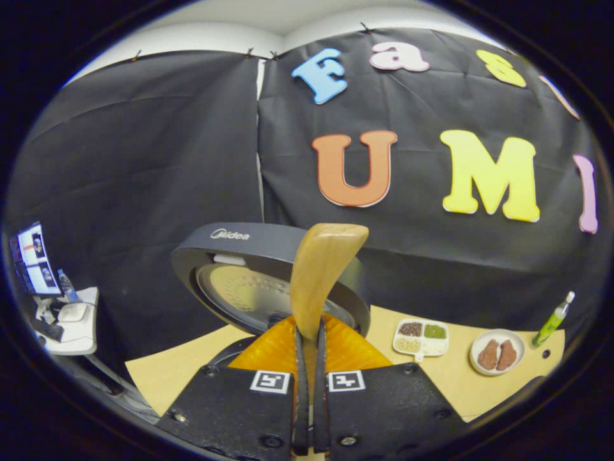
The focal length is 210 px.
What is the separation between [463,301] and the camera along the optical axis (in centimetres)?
51.4

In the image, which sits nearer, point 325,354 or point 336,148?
point 325,354

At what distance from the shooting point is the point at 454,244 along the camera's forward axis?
0.530m

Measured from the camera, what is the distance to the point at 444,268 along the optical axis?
556mm

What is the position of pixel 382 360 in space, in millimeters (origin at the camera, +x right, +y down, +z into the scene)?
(37, 71, 76)

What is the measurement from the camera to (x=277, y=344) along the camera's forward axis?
9.7 centimetres

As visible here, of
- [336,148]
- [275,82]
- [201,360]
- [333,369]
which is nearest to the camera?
[333,369]

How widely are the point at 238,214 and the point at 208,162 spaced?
0.960 feet

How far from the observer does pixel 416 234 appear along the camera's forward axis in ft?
1.968

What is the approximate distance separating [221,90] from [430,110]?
873 millimetres

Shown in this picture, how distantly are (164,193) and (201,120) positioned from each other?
422 mm

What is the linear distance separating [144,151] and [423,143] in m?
1.142

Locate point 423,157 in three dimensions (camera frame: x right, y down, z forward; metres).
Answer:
(0.369, -0.265, 0.539)

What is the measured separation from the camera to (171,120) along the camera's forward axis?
0.706 meters

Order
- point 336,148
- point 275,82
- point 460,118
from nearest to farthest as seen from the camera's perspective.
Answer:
point 460,118 < point 336,148 < point 275,82

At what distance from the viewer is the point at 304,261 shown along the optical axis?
0.096 m

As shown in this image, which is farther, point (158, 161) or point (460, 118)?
point (158, 161)

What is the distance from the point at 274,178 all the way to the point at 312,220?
0.273m

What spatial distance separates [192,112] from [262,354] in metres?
1.052

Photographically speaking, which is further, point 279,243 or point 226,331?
point 226,331

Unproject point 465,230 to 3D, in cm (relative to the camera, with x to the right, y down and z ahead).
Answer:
(49.3, -0.4, 50.3)

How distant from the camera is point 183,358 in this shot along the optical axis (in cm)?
37.8

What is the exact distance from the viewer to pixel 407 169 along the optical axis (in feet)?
1.895
